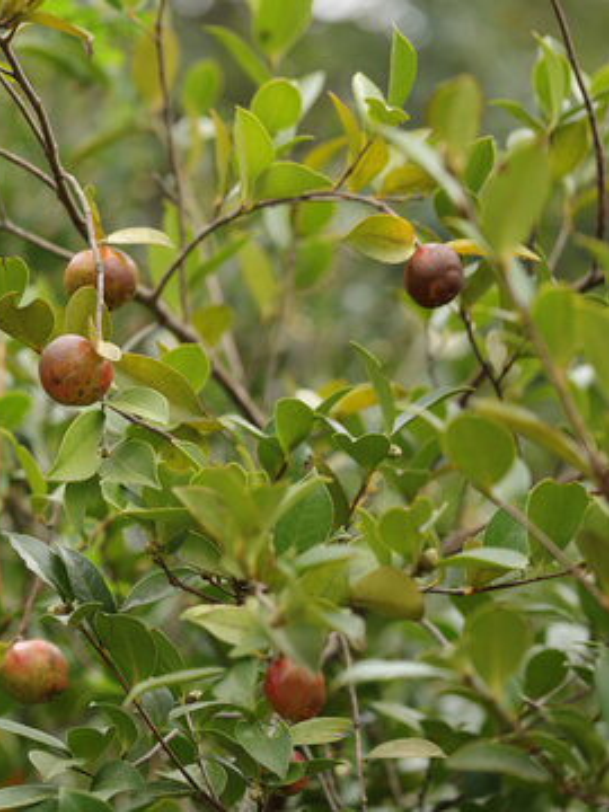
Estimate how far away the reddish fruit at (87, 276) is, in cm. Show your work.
Edges: (63, 276), (138, 276)
Real span: about 3.5 cm
Span in pixels = 138 - 63 = 75 px
Focal length: about 2770 px
Depth = focal length * real span / span in pixels = 2770 * 3.5 / 75 = 129.3 cm
